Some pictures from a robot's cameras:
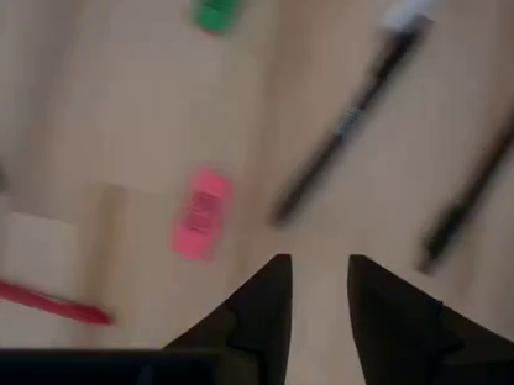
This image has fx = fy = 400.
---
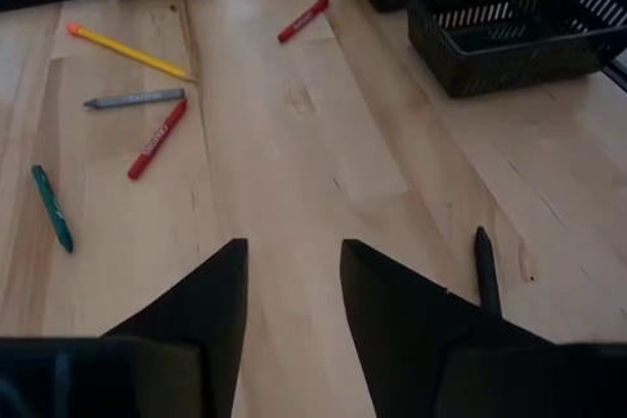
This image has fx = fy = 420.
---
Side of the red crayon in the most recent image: left.
